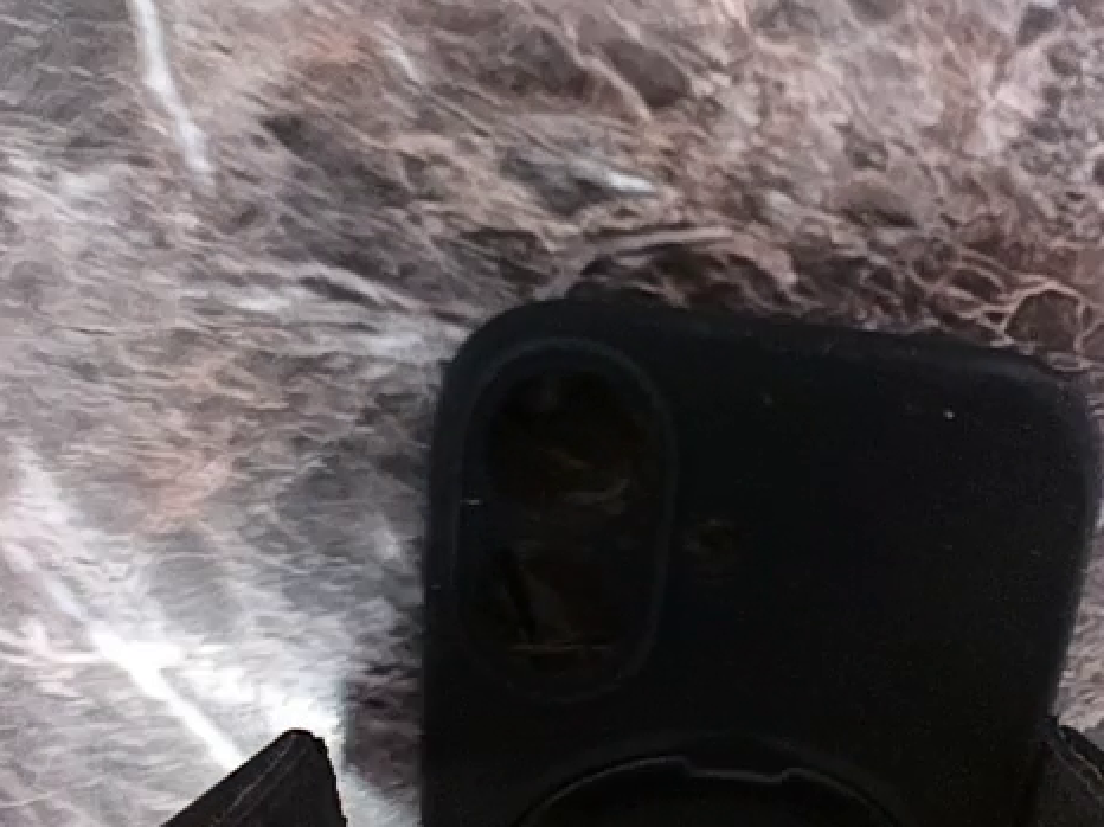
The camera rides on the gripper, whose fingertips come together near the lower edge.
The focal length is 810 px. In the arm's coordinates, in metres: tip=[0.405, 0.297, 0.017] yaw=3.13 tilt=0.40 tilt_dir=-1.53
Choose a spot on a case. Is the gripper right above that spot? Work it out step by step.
Case: pixel (756, 588)
Where the gripper would land: (677, 789)
Gap right in the picture ≈ 0.009 m
Gap up in the picture ≈ 0.031 m
Picture right, in the arm's axes = (cos(yaw), sin(yaw)) = (cos(3.13), sin(3.13)) = (-1.000, 0.012)
Picture up, in the arm's axes = (-sin(yaw), cos(yaw)) = (-0.012, -1.000)
Move = gap right × picture right + gap up × picture up = 0.009 × (-1.000, 0.012) + 0.031 × (-0.012, -1.000) = (-0.009, -0.031) m
New position = tip + move = (0.405, 0.297) + (-0.009, -0.031) = (0.396, 0.266) m
Distance to move = √((-0.009)² + (-0.031)²) = 0.032 m
Lined up (within 0.02 m)? 0.032 ≥ 0.02, so no
